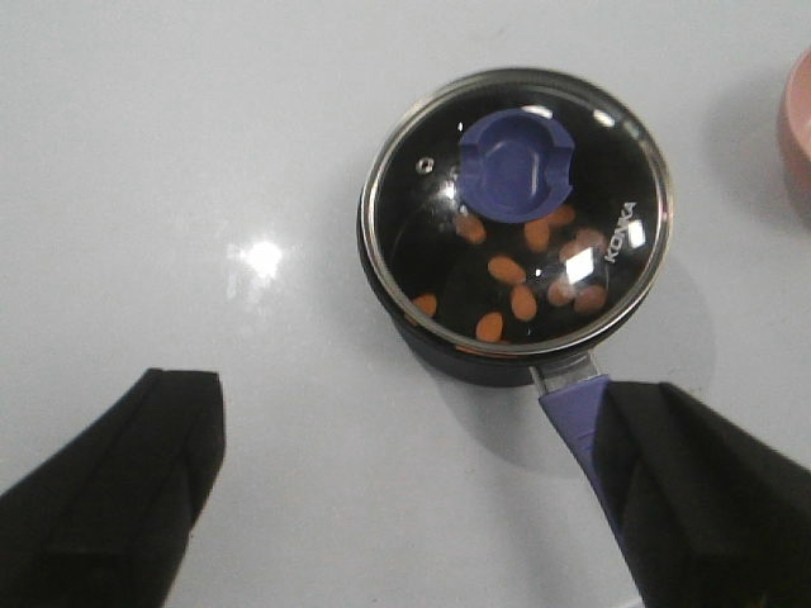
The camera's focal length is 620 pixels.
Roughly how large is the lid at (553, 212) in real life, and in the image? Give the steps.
Actual size ≈ 17.1 cm
Endpoints: (360, 212), (669, 212)
Apparent size = 669 - 360 = 309 px
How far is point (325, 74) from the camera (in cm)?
51.4
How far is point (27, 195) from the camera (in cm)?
49.4
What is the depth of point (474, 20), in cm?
52.2
